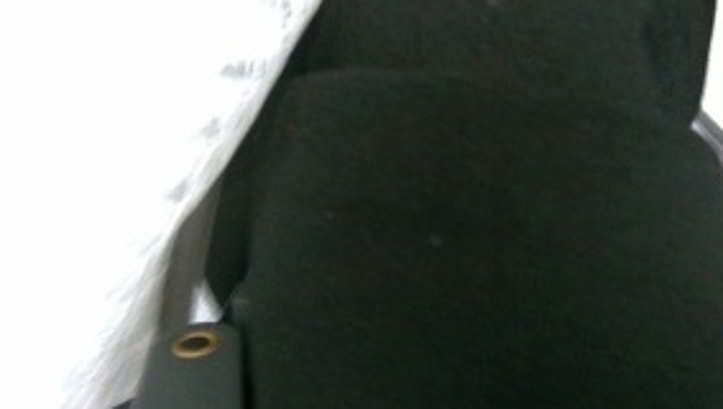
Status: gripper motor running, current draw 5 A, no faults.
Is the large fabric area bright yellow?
No, it's black.
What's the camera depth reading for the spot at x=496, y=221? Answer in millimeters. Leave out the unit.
64
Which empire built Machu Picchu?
The Inca Empire.
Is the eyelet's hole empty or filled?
It looks empty.
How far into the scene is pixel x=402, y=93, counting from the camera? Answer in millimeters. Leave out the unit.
72
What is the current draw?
The current draw is 5 A.
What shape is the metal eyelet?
A round ring.
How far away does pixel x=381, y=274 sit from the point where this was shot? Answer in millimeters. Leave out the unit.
65
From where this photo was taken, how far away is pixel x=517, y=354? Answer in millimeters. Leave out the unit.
59
